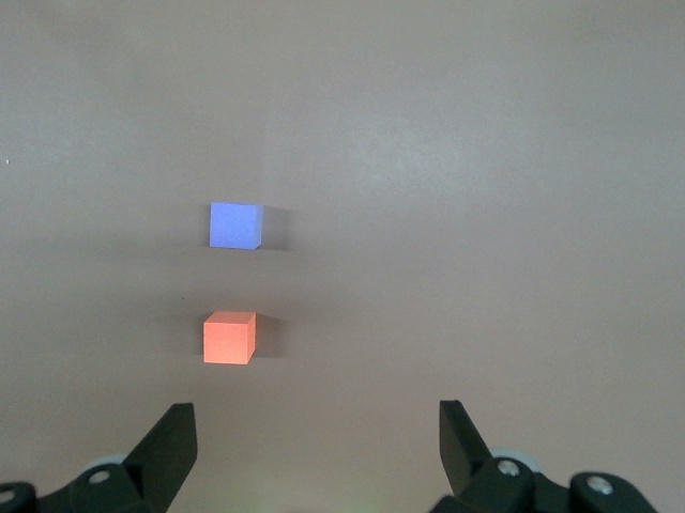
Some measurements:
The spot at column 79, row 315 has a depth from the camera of 633 mm.
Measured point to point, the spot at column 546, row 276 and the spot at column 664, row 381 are 273 mm apart.
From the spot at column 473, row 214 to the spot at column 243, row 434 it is 507 mm.
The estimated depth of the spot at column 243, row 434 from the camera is 673 mm.
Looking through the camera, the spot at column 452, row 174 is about 610 mm away.
